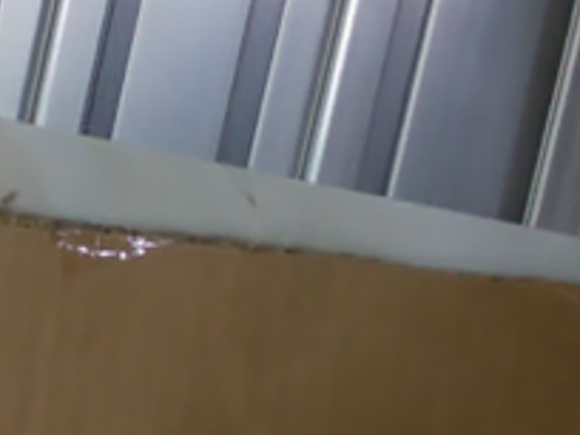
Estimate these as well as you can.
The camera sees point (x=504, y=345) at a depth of 37 cm.
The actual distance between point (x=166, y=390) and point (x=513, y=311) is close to 10 cm.
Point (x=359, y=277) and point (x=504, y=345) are 4 cm apart.
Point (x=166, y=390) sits 36 cm from the camera.
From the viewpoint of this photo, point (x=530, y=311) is 37 cm away.
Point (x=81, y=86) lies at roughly 37 cm from the camera.
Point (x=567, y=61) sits 38 cm from the camera.
